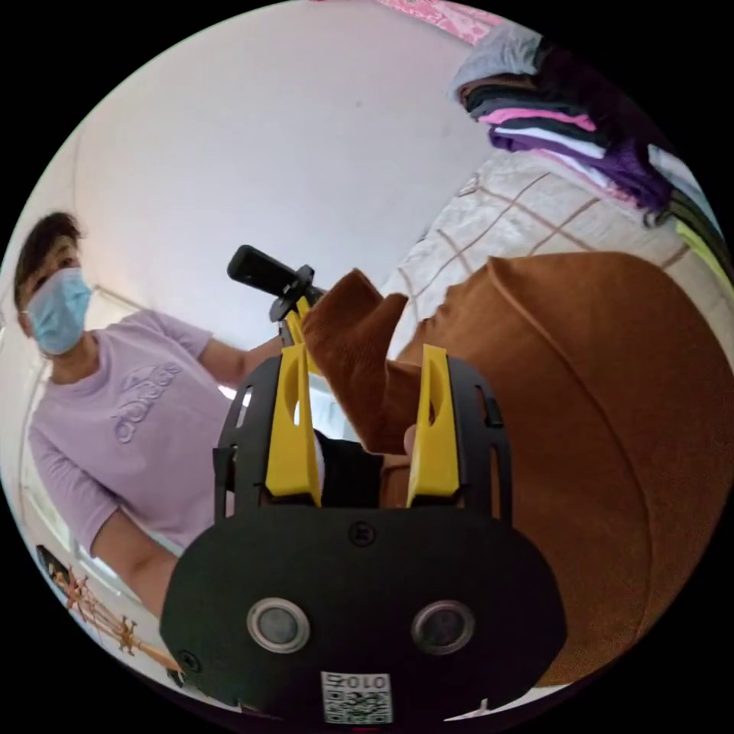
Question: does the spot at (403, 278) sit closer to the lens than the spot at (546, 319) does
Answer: No

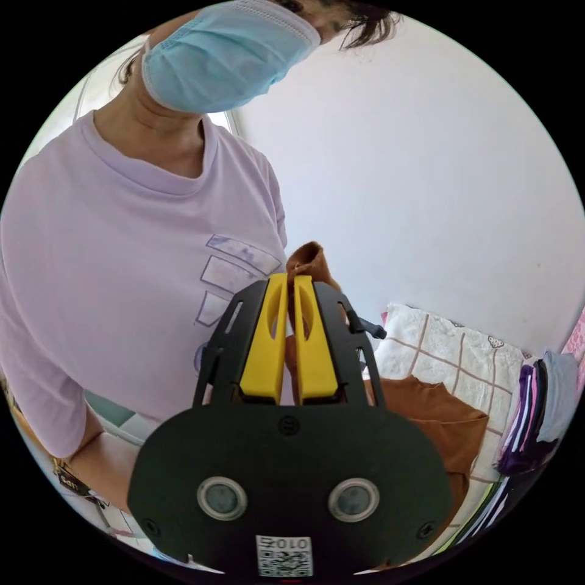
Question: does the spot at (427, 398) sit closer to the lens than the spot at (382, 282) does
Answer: Yes

